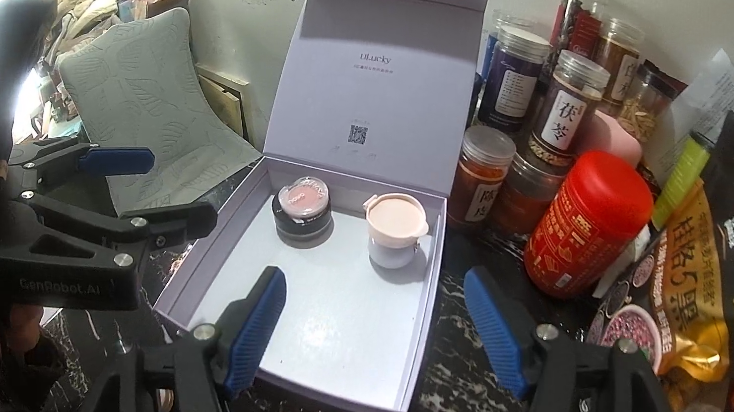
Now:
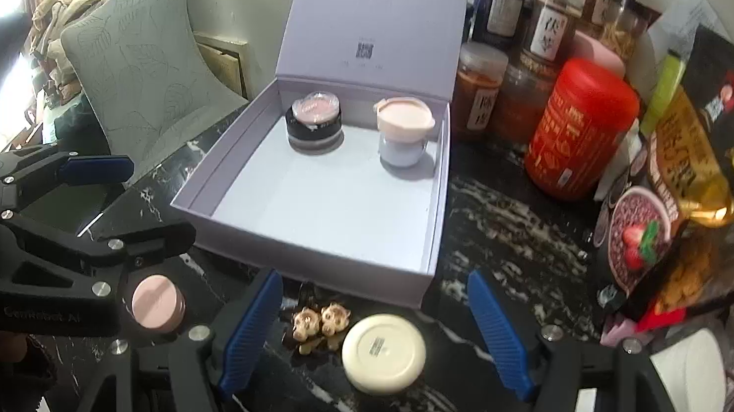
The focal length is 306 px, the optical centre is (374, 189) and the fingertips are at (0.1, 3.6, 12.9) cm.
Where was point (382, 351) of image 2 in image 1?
out of view
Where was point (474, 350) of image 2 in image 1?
out of view
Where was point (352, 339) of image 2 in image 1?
out of view
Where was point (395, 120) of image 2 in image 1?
[385, 228]
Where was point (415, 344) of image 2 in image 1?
out of view
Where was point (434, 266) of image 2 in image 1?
[412, 389]
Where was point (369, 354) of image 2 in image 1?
out of view
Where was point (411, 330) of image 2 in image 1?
out of view
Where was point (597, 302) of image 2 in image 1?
[579, 410]
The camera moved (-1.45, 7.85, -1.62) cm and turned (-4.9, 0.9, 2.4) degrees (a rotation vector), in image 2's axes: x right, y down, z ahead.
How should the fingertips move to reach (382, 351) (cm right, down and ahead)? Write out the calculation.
Same point in image 1: out of view, so can't triangulate
Estimated depth ≈ 16.8 cm
Right of the camera ≈ 0.5 cm
Down from the camera ≈ 9.9 cm
From the fingertips = (right, down, depth) - fingertips = (0.5, 9.9, 16.8) - (0.1, 3.6, 12.9) = (0.4, 6.3, 3.9) cm
If I closed now, would that point be between the fingertips? no
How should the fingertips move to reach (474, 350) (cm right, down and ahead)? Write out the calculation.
Same point in image 1: out of view, so can't triangulate
Estimated depth ≈ 21.1 cm
Right of the camera ≈ 8.0 cm
Down from the camera ≈ 12.9 cm
From the fingertips = (right, down, depth) - fingertips = (8.0, 12.9, 21.1) - (0.1, 3.6, 12.9) = (7.9, 9.3, 8.2) cm
If I closed now, would that point be between the fingertips? no
